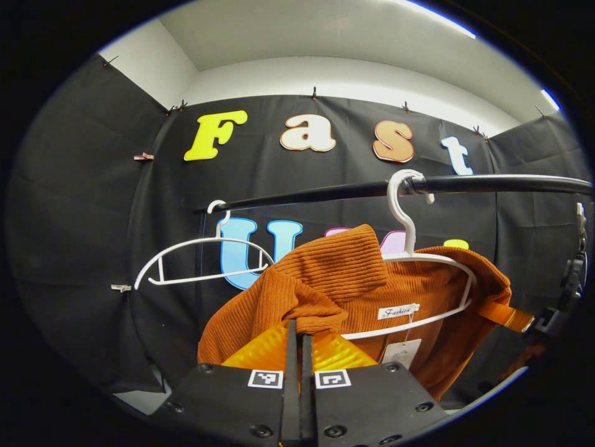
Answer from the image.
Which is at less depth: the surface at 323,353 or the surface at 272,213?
the surface at 323,353
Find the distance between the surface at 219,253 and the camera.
about 72.3 cm
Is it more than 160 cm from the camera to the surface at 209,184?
no
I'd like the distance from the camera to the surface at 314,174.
about 75.2 cm
